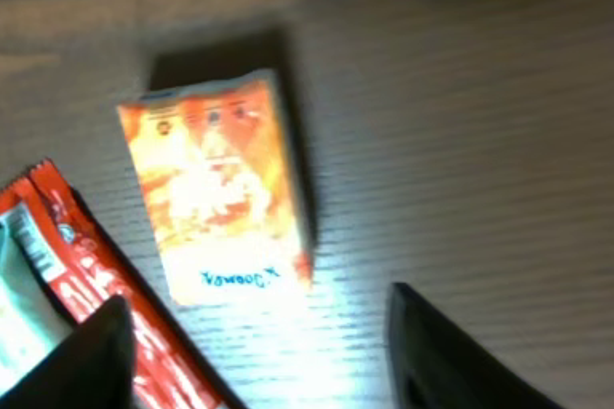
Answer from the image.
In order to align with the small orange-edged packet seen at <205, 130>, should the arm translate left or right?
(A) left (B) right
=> A
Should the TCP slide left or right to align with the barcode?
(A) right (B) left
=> B
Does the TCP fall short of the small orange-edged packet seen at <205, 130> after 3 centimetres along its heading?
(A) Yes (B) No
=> A
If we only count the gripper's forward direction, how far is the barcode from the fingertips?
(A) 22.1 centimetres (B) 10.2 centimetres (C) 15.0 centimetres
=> B
